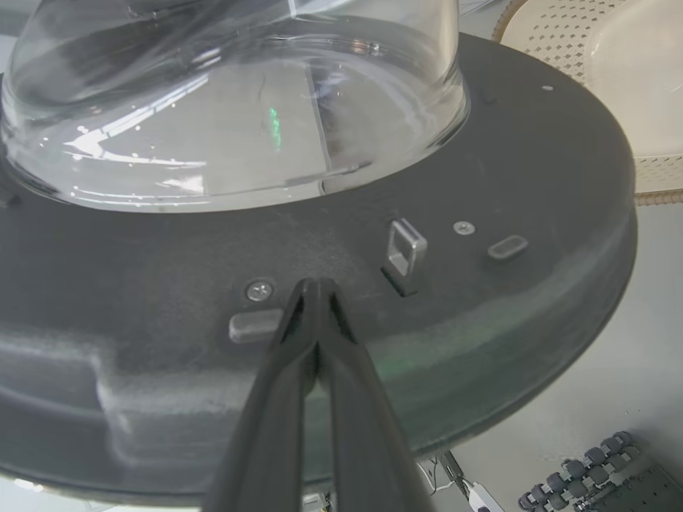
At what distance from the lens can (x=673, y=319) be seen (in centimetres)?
44.5

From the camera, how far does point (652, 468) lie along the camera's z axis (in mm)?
465

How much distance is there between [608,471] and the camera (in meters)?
0.488

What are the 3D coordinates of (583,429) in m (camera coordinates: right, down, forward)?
(0.370, 0.266, 0.563)

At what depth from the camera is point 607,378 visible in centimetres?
52.5

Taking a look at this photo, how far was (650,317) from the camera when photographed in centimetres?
47.0

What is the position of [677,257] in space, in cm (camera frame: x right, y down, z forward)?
(38.4, 0.2, 44.0)

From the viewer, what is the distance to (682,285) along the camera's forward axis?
0.436 metres

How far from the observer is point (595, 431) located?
0.542 meters

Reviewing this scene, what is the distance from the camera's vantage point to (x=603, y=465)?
49.3 cm
